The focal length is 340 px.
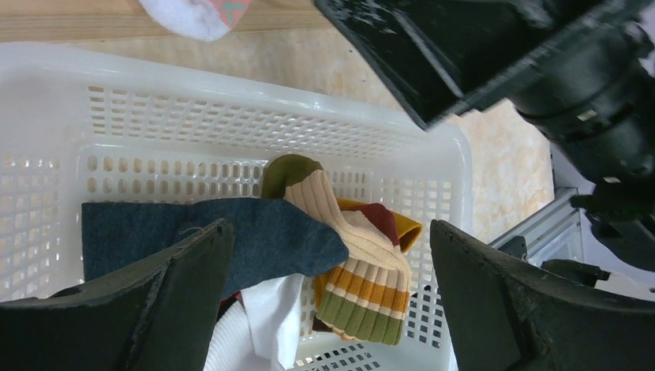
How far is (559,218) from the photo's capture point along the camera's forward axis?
631 millimetres

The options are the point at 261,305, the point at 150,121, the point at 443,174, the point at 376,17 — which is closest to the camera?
the point at 376,17

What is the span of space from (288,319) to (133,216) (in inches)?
5.68

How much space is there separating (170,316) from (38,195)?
0.17m

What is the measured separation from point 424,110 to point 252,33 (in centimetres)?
21.0

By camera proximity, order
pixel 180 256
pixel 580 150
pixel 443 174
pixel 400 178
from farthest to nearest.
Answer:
pixel 400 178
pixel 443 174
pixel 580 150
pixel 180 256

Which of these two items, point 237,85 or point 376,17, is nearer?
point 376,17

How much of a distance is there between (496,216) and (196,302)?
1.695ft

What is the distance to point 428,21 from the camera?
14.2 cm

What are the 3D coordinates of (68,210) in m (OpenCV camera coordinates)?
(-0.184, 0.018, 0.242)

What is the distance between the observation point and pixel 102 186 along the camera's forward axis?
25.0 centimetres

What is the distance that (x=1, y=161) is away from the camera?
0.16 meters

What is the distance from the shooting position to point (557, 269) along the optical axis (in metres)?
0.41

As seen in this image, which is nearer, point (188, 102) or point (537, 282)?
point (537, 282)

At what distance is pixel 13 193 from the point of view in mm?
174

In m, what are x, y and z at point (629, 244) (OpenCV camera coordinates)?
(0.188, 0.037, 0.208)

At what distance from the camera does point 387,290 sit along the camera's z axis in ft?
0.98

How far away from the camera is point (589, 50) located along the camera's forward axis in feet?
0.50

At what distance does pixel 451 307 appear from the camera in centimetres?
12.3

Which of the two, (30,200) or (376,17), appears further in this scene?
(30,200)

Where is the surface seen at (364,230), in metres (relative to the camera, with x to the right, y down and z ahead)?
(0.028, 0.035, 0.265)

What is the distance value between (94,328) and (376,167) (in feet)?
1.08
